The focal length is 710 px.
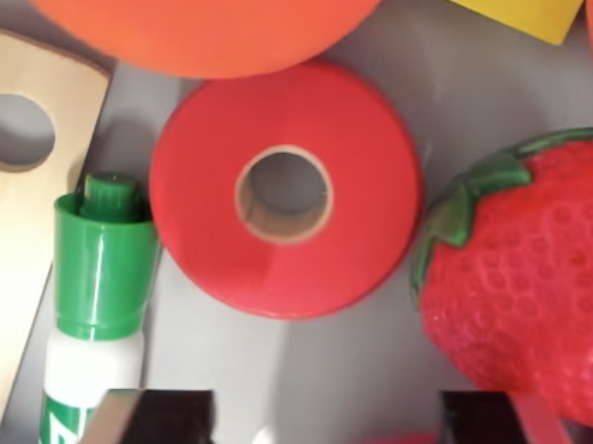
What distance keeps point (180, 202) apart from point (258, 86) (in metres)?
0.024

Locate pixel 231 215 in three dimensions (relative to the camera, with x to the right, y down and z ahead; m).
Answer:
(-0.011, -0.001, 0.123)

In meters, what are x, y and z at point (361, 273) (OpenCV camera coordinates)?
(0.011, 0.009, 0.124)

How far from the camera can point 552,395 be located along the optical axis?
0.345 ft

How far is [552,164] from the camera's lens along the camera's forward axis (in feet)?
0.346

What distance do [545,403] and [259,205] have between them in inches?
2.39

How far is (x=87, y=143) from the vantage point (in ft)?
0.436

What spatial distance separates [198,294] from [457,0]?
7.3 cm

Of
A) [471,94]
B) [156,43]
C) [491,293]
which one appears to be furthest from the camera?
[471,94]

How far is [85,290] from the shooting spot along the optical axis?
0.129m

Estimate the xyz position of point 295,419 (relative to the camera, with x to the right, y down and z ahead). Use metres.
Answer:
(0.000, 0.041, 0.150)

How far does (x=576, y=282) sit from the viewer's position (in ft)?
0.328

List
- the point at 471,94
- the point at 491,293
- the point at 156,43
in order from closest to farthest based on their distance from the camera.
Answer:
the point at 156,43 → the point at 491,293 → the point at 471,94

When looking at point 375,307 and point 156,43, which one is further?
point 375,307

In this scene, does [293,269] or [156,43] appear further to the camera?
[293,269]

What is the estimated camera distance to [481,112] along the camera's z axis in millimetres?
128

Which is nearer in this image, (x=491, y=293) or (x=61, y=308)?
(x=491, y=293)

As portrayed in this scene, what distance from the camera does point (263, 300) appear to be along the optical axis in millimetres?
127

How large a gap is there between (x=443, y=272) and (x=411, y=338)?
0.035 meters

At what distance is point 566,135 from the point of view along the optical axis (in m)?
0.109

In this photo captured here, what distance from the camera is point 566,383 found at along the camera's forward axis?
0.103m

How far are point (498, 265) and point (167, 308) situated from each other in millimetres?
69

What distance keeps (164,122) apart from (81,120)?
1.4cm
